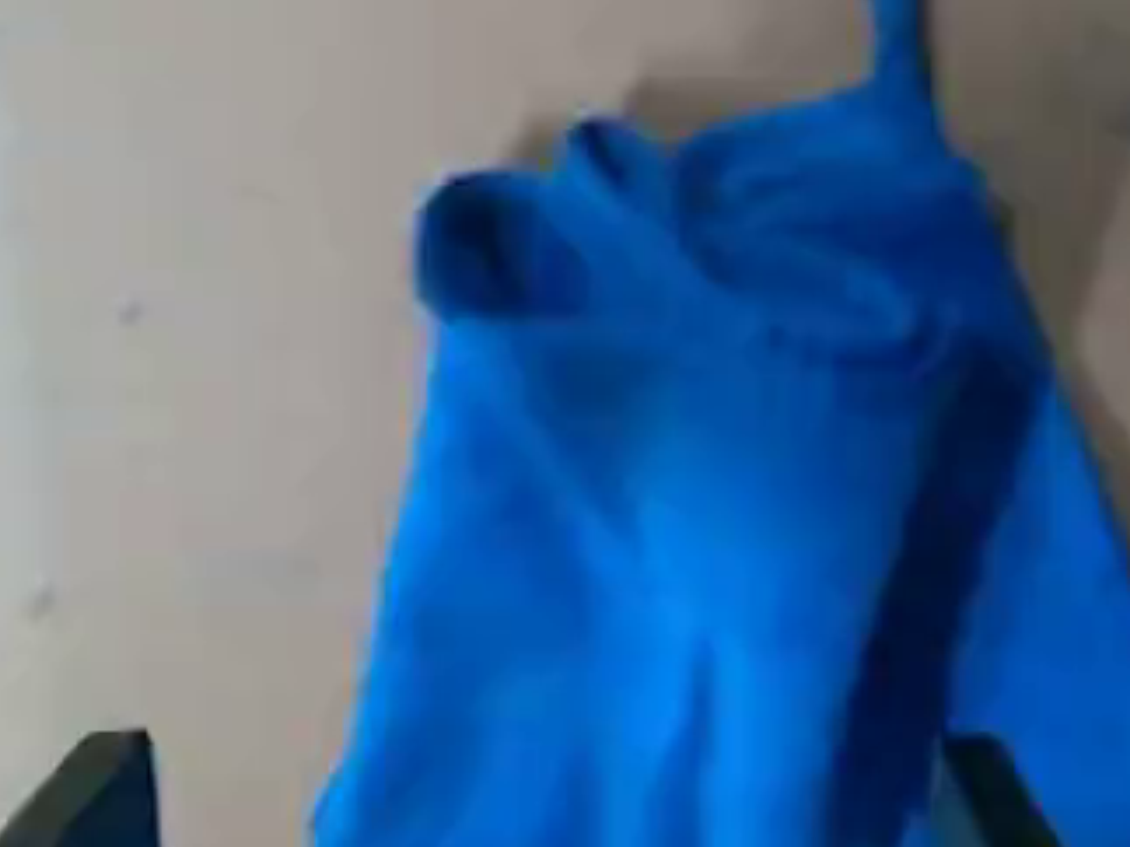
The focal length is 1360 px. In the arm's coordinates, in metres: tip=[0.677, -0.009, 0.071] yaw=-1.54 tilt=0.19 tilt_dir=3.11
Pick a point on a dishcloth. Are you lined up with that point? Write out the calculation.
Dishcloth: at (725, 586)
Spot straight below the gripper: (576, 533)
Offset right in the picture ≈ 0.023 m
Offset up in the picture ≈ -0.005 m
Picture right, in the arm's axes = (cos(yaw), sin(yaw)) = (cos(-1.54), sin(-1.54)) = (0.031, -1.000)
Picture up, in the arm's axes = (-sin(yaw), cos(yaw)) = (1.000, 0.031)
Move = offset right × picture right + offset up × picture up = 0.023 × (0.031, -1.000) + (-0.005) × (1.000, 0.031) = (-0.004, -0.023) m
Goal = tip + move = (0.677, -0.009) + (-0.004, -0.023) = (0.673, -0.032) m
Distance to move = √((-0.004)² + (-0.023)²) = 0.023 m
Lined up (within 0.02 m)? 0.023 ≥ 0.02, so no
